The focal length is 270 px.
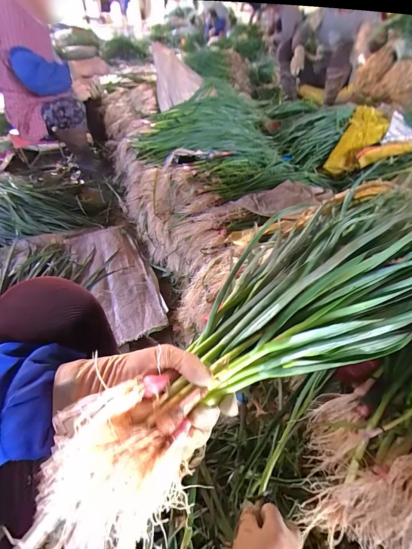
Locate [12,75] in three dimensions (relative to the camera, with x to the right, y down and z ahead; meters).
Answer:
(-0.819, -0.841, 1.160)

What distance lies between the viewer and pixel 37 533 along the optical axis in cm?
18.0

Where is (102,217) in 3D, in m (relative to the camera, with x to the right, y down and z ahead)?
(-0.433, -0.239, 1.150)

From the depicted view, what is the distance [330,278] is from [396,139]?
47.81 inches

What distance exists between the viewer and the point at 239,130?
3.627ft

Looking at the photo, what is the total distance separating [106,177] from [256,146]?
2.681 feet

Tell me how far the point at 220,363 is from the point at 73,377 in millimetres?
145

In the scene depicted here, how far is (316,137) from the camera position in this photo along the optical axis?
46.26 inches

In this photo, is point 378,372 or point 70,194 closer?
point 378,372

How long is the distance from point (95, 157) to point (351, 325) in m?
1.619

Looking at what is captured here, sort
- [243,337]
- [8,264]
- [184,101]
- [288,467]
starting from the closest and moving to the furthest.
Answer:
1. [243,337]
2. [288,467]
3. [8,264]
4. [184,101]

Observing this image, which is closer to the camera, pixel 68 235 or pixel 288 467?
pixel 288 467

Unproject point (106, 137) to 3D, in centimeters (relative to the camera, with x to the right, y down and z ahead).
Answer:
(-50.8, -69.7, 140.0)

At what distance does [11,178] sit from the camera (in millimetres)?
1158

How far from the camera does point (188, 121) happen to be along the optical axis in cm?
110.8

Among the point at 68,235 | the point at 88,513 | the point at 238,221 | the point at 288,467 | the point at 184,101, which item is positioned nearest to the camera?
the point at 88,513

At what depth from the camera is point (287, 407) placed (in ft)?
1.323

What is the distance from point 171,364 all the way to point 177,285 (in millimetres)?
669

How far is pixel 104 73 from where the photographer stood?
1226 millimetres

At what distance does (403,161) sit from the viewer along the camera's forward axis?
1.071 metres

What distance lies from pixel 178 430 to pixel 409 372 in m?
0.302

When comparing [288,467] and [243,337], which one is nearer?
[243,337]

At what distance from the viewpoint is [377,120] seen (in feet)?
4.037
